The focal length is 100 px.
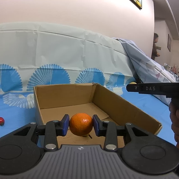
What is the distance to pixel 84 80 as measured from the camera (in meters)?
0.721

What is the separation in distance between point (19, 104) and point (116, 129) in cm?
47.1

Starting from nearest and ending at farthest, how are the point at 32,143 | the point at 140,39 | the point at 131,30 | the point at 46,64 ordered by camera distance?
the point at 32,143, the point at 46,64, the point at 131,30, the point at 140,39

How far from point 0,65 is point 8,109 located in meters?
0.244

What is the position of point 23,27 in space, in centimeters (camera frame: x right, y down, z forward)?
(-36.0, -35.6, 41.3)

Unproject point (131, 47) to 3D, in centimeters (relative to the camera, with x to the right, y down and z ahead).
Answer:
(42.7, -42.2, 90.5)

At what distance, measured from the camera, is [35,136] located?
0.240 ft

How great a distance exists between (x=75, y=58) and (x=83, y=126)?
1.920 feet

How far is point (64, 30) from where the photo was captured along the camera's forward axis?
56.7cm

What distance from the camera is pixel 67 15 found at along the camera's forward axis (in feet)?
2.124

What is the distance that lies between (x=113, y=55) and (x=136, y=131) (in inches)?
34.15

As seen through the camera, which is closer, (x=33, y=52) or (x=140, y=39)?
(x=33, y=52)

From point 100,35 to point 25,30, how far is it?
0.555m

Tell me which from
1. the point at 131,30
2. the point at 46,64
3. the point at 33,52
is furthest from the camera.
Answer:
the point at 131,30

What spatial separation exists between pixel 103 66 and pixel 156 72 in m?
0.548

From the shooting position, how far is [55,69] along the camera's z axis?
58.0 centimetres

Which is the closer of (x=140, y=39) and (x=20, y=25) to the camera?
(x=20, y=25)

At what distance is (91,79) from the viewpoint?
758 millimetres

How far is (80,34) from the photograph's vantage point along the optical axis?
2.106 ft

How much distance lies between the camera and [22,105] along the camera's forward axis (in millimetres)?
396

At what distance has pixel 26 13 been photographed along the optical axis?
46.9cm

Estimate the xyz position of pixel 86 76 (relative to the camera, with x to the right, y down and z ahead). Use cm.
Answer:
(-2.3, -9.0, 72.4)
